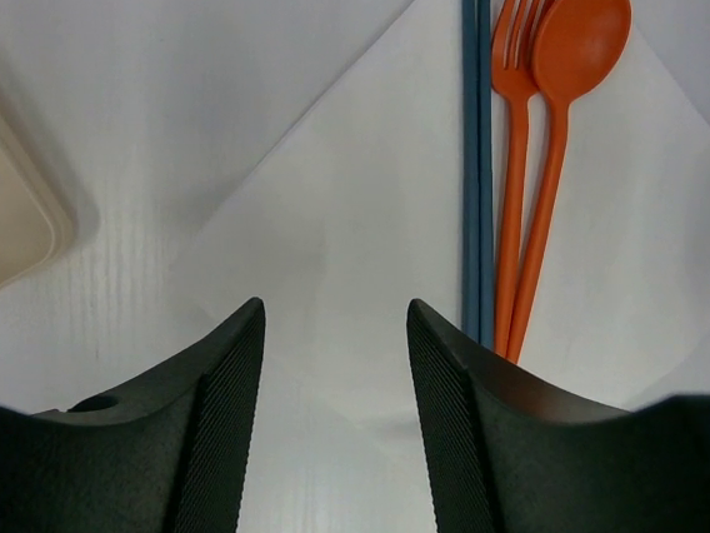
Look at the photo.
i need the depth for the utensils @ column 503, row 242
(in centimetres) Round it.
21
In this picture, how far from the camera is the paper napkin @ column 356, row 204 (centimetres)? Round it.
20
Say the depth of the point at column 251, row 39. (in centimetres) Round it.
19
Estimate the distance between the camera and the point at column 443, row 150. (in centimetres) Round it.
20
